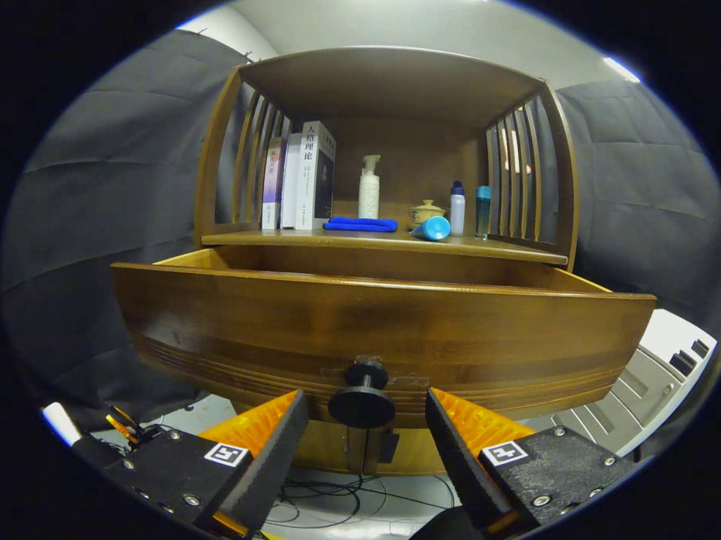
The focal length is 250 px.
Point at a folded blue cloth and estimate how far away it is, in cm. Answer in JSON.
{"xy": [360, 224], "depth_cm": 46.9}
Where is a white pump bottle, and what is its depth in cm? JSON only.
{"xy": [369, 186], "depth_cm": 49.3}
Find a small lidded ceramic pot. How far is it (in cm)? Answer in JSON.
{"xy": [426, 211], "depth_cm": 48.4}
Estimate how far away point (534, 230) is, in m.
0.355
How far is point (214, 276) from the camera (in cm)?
14.2
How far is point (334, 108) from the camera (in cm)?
47.0
